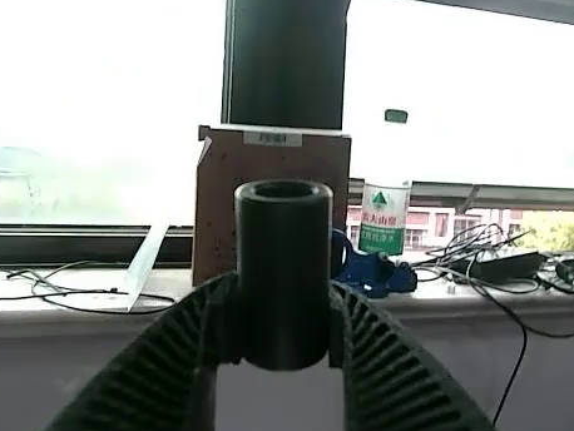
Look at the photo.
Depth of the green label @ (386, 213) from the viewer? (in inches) 29.6 in
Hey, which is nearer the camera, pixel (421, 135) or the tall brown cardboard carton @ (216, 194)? The tall brown cardboard carton @ (216, 194)
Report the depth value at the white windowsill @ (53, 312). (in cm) 59.8 cm
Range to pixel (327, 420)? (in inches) 28.4 in
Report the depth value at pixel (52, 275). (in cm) 70.4 cm
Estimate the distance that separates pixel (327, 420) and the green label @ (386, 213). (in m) 0.273 m
